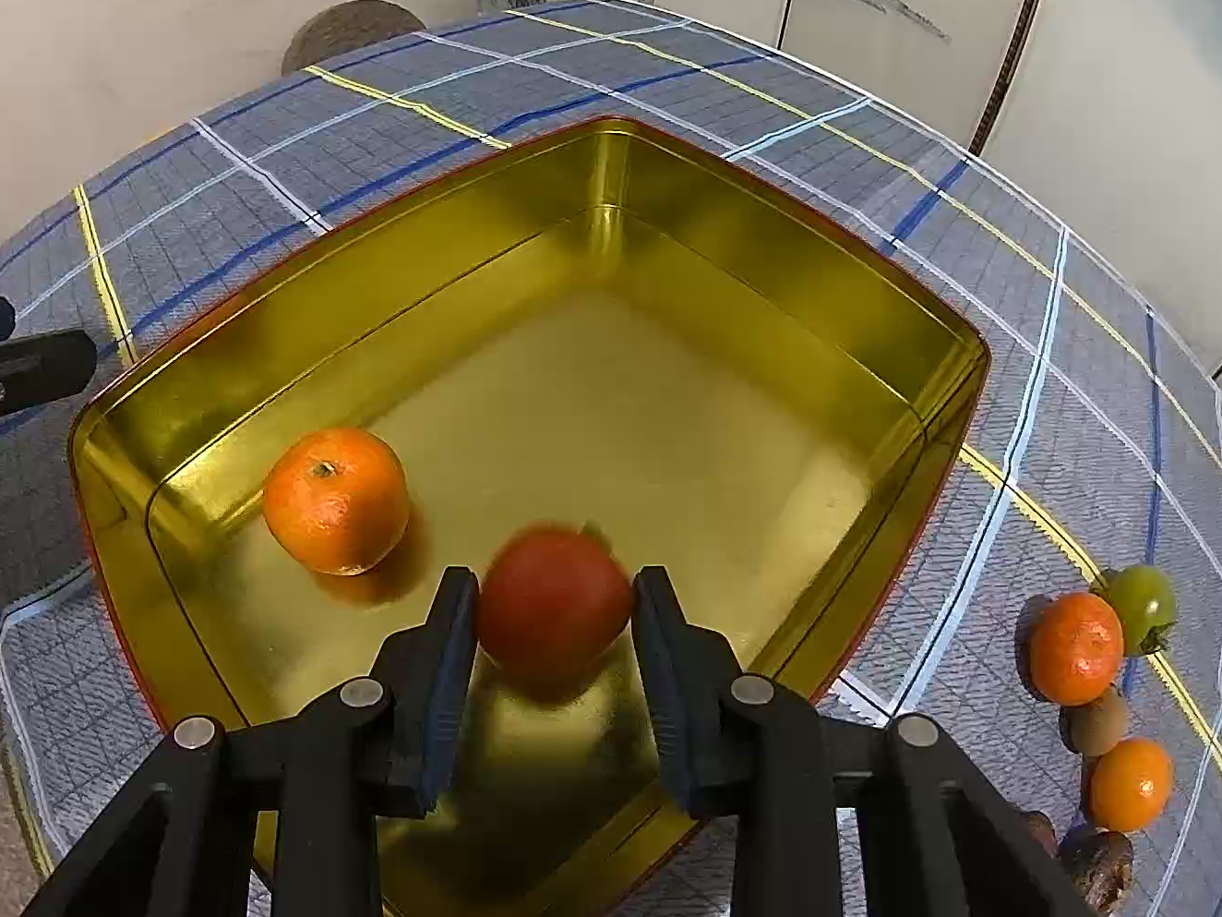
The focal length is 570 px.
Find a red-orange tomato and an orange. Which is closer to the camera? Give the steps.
Red-orange tomato: pixel (554, 592), depth ≈ 10.1 cm
Orange: pixel (338, 492), depth ≈ 13.0 cm
Depths: 10.1 < 13.0
Closer to the camera: red-orange tomato
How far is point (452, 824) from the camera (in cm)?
11.5
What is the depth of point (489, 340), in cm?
20.0
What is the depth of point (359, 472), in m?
0.13
